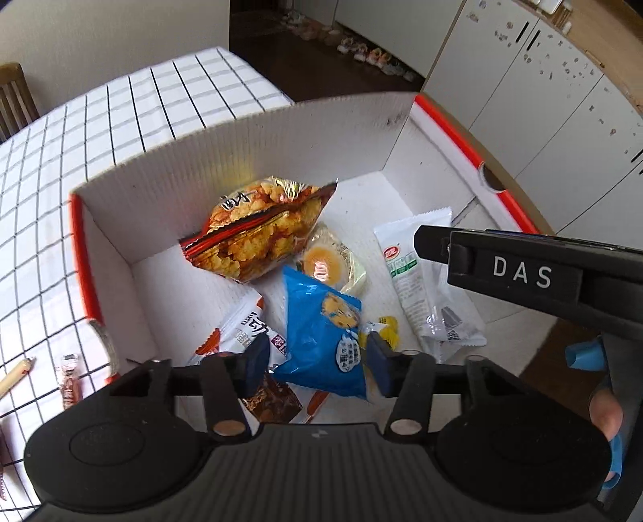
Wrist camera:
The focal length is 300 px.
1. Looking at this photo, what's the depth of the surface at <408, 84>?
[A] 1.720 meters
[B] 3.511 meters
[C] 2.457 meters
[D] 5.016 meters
A
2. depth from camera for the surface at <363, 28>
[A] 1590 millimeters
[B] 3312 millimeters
A
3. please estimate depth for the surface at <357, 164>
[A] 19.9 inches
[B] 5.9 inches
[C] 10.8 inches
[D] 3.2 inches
C
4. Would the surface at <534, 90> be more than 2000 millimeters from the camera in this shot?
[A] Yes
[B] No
B
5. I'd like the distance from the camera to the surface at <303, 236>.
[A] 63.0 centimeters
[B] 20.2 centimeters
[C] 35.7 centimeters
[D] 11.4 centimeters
B
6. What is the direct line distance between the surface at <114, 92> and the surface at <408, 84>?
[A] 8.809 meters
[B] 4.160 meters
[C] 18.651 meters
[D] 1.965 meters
D
